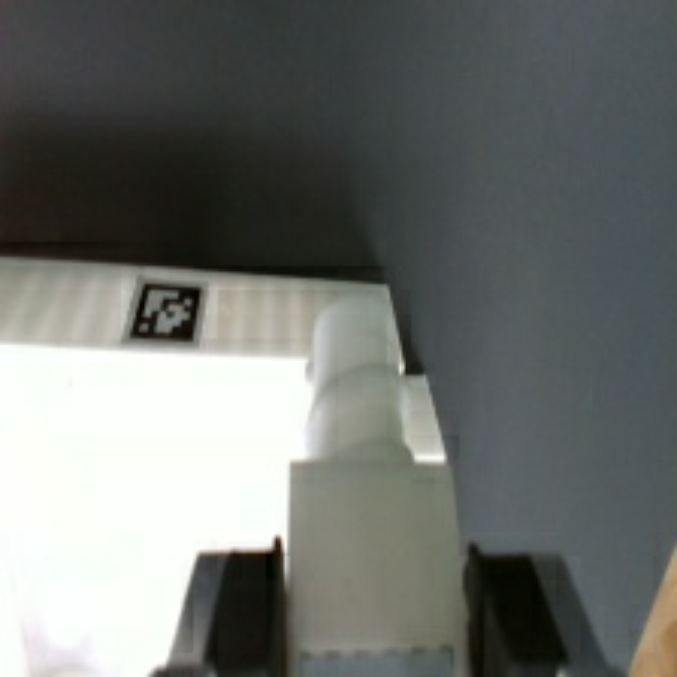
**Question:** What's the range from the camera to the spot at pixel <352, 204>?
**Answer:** 18.0cm.

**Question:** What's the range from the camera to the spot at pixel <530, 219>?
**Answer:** 19.0cm.

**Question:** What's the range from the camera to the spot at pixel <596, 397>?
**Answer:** 22.2cm.

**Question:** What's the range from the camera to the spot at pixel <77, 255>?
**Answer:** 17.4cm.

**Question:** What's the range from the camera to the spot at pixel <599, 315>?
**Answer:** 20.8cm.

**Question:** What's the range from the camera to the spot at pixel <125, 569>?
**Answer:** 19.7cm.

